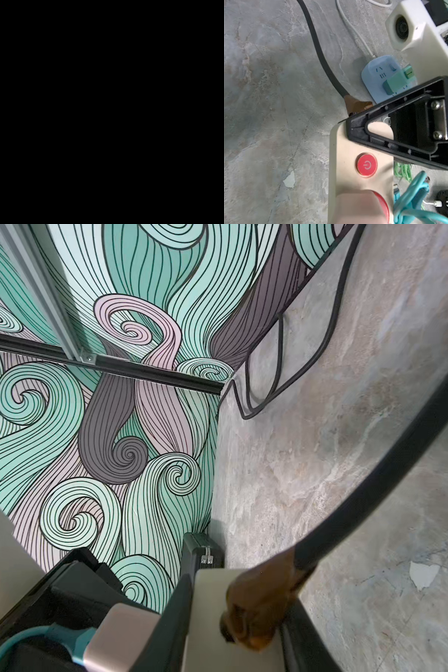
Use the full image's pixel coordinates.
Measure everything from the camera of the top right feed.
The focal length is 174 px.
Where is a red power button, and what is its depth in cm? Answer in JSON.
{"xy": [366, 165], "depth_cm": 12.4}
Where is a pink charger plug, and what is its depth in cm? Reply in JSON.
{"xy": [361, 216], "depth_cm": 7.7}
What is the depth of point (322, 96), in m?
0.298
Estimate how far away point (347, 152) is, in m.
0.123
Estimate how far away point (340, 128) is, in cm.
12.2
